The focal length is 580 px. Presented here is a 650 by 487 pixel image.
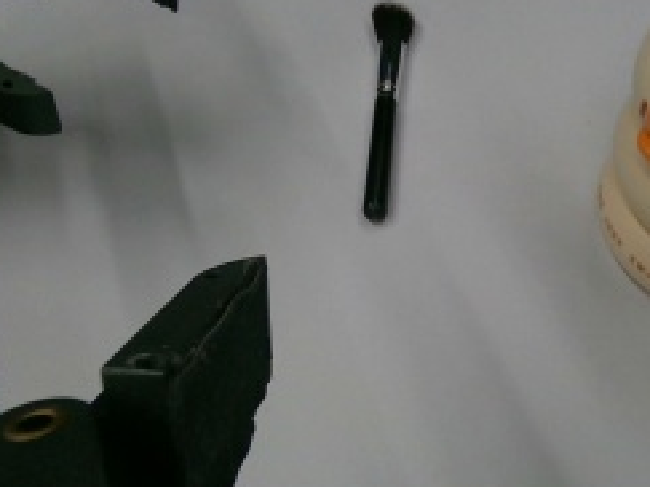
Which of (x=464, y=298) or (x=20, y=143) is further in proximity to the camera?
(x=20, y=143)

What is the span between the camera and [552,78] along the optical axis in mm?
306

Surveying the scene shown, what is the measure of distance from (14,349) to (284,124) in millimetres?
169

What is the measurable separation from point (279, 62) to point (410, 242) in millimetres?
153

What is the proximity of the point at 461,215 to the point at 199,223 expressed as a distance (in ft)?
0.43

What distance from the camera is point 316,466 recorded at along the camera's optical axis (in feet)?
0.74

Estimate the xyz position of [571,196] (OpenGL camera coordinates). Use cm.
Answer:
(11.7, 2.2, -26.4)

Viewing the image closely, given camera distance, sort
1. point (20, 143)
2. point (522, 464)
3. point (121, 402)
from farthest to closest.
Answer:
1. point (20, 143)
2. point (522, 464)
3. point (121, 402)

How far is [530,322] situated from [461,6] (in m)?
0.22

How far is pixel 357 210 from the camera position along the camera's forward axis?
0.29 m

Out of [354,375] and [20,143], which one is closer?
[354,375]

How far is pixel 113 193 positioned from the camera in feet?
1.07

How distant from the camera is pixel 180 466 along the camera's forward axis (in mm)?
64

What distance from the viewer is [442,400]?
227 millimetres

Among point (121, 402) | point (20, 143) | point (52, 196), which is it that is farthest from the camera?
point (20, 143)

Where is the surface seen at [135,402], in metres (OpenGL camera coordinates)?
(-0.019, -0.017, -0.064)

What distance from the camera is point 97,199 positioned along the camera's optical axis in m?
0.33

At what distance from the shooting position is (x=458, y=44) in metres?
0.34

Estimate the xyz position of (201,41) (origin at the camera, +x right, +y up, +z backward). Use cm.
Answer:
(-7.5, 12.7, -38.1)

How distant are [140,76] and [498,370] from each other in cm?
27.8

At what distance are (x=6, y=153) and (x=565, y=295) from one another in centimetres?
31.5

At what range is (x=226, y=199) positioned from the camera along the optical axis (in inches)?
12.11

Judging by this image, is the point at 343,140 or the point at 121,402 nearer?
the point at 121,402
